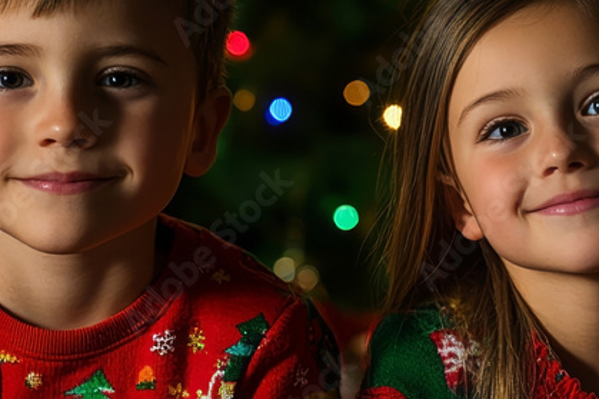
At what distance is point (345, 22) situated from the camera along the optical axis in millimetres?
2020

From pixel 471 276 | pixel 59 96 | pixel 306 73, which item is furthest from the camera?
pixel 306 73

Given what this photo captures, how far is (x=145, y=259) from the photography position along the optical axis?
1217 mm

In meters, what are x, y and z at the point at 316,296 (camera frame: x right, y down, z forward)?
(0.03, 0.16, 2.17)

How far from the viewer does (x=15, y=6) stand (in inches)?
43.4

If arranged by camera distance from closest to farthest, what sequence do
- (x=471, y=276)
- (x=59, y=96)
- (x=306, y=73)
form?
(x=59, y=96), (x=471, y=276), (x=306, y=73)

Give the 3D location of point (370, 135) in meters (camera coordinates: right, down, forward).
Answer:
(0.12, -0.10, 2.11)

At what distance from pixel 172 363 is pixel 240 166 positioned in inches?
33.9

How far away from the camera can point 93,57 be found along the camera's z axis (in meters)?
1.10

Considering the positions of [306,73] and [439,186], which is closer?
[439,186]

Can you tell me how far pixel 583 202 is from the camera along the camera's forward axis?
43.0 inches

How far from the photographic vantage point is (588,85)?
1.12 metres

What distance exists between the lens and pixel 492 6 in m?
1.17

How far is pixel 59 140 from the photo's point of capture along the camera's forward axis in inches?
42.2

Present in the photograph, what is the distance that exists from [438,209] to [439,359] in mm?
151

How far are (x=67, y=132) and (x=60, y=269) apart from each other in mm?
163

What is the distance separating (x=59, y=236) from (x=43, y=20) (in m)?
0.18

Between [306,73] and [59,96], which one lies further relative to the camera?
[306,73]

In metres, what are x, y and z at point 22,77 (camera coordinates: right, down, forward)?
(-0.23, -0.10, 1.11)

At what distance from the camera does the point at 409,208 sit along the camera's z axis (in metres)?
1.27

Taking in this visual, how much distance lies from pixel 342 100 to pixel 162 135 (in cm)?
107

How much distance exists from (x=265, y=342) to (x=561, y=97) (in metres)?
0.35
